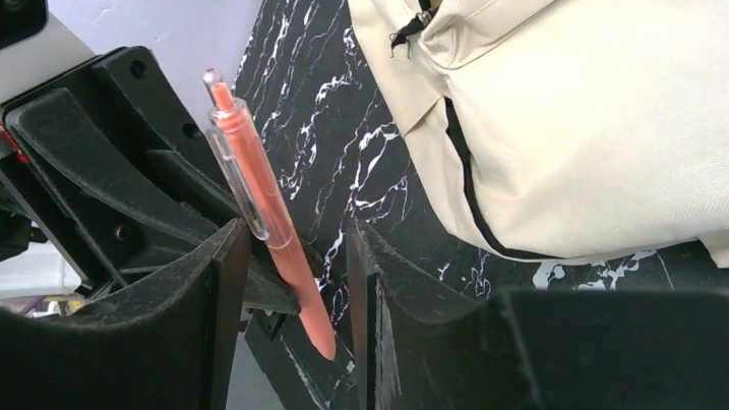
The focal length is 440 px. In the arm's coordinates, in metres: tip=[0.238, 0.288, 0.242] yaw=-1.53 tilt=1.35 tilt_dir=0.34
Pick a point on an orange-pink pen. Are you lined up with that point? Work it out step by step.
Orange-pink pen: at (233, 135)
Where the gripper would land if lowered straight down: (295, 227)
Error right in the picture: about 0.014 m (measured parallel to the ground, though from here the point appears left of the landing spot)
Error up in the picture: about 0.020 m
Picture right, in the arm's axes = (cos(yaw), sin(yaw)) = (cos(-1.53), sin(-1.53)) = (0.041, -0.999)
Picture up, in the arm's axes = (-sin(yaw), cos(yaw)) = (0.999, 0.041)
Move = error right * picture right + error up * picture up = 0.014 * (0.041, -0.999) + 0.020 * (0.999, 0.041) = (0.021, -0.013) m
Target = tip + move = (0.238, 0.288) + (0.021, -0.013) = (0.259, 0.275) m
Distance to move = sqrt(0.021^2 + (-0.013)^2) = 0.025 m
Lined up (within 0.02 m)? 0.025 >= 0.02, so no
